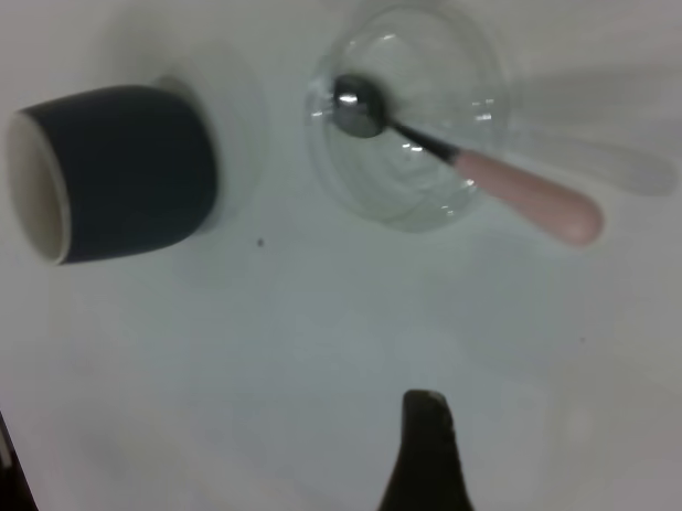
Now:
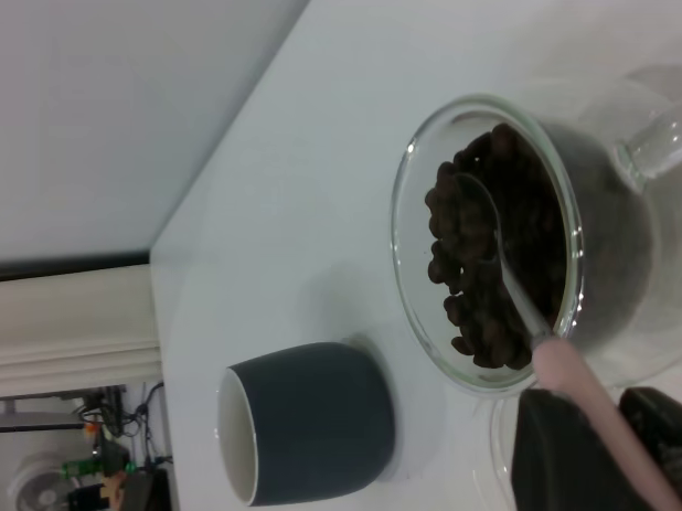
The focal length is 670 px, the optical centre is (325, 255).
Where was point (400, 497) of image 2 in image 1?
[228, 240]
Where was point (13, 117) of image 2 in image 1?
out of view
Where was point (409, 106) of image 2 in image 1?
out of view
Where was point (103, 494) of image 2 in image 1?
out of view
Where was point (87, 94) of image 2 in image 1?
out of view
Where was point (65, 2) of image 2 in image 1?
out of view
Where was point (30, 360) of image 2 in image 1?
out of view
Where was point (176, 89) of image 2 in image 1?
out of view
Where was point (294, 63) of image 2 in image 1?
out of view
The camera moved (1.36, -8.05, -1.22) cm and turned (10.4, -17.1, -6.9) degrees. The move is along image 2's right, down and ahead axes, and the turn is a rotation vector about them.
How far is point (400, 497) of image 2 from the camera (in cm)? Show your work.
Same point in image 1: (228, 240)
Lens distortion: small
Corrected for the turn = (228, 240) rotated by (-10.4, 17.1, 6.9) degrees = (425, 364)
Parallax in y = 364 − 497 = -133 px
Pixels from centre = 364 − 255 = 109 px
Depth = (focal length × move down − pixels from centre × move ahead) / parallax = (670 × (-8.05) − 109 × (-1.22)) / (-133) = (-5393.5 − (-132.98)) / (-133) = -5260.52 / (-133) = 39.6 cm
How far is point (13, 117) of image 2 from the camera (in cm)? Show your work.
Same point in image 1: out of view, so can't triangulate
Estimated depth ≈ 56.6 cm
